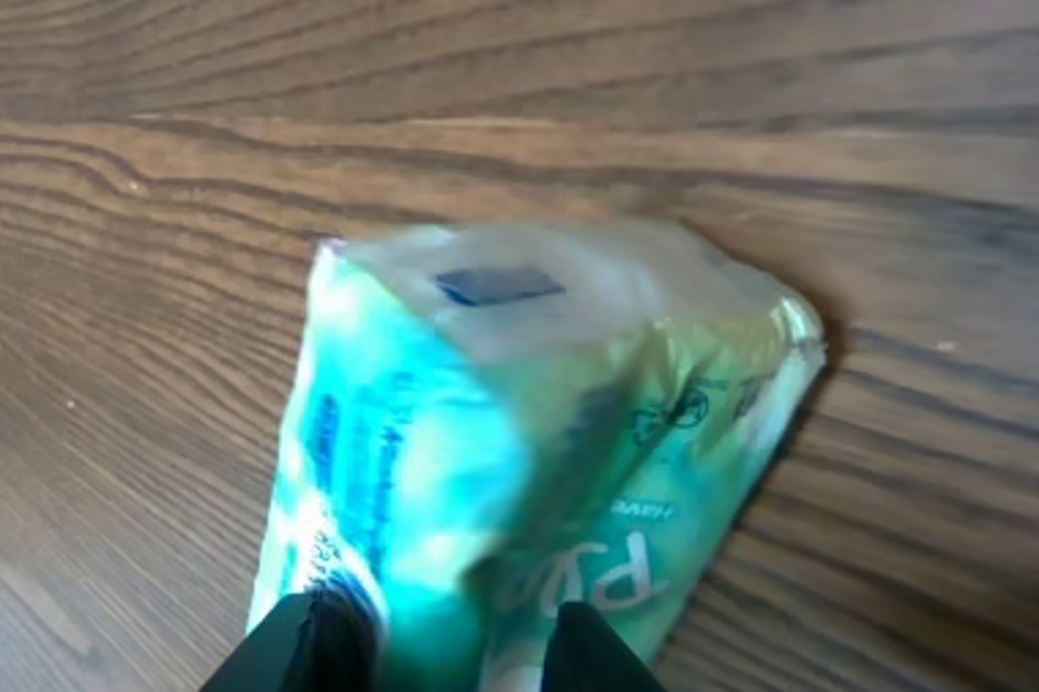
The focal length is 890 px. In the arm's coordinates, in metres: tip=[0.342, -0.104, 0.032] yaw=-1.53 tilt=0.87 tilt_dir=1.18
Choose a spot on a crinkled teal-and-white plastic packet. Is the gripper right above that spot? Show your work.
Crinkled teal-and-white plastic packet: pixel (553, 378)
Spot straight below the gripper: (428, 644)
Offset right in the picture ≈ 0.018 m
Offset up in the picture ≈ 0.032 m
Picture right, in the arm's axes = (cos(yaw), sin(yaw)) = (cos(-1.53), sin(-1.53)) = (0.041, -0.999)
Picture up, in the arm's axes = (-sin(yaw), cos(yaw)) = (0.999, 0.041)
Move = offset right · picture right + offset up · picture up = 0.018 · (0.041, -0.999) + 0.032 · (0.999, 0.041) = (0.033, -0.017) m
New position = tip + move = (0.342, -0.104) + (0.033, -0.017) = (0.375, -0.121) m
Length of the move = √(0.033² + (-0.017)²) = 0.037 m
Lined up (within 0.02 m)? 0.037 ≥ 0.02, so no
